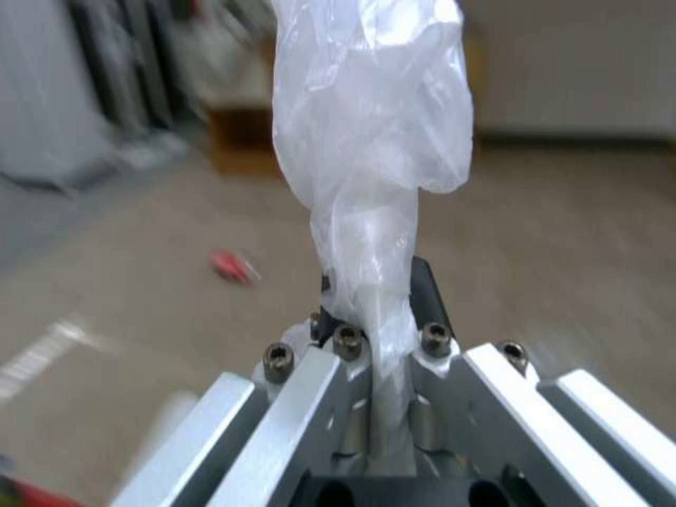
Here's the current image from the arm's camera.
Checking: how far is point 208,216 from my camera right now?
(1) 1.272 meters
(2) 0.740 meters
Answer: (1) 1.272 meters
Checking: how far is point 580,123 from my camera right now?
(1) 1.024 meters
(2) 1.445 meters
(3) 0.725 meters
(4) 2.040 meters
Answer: (2) 1.445 meters
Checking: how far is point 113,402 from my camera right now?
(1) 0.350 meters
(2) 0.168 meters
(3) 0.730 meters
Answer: (3) 0.730 meters
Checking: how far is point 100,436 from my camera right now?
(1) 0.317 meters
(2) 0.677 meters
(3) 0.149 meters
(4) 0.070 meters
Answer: (2) 0.677 meters
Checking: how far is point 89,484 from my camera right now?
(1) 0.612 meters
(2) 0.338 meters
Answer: (1) 0.612 meters
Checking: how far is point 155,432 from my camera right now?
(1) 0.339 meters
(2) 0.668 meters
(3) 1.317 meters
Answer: (2) 0.668 meters
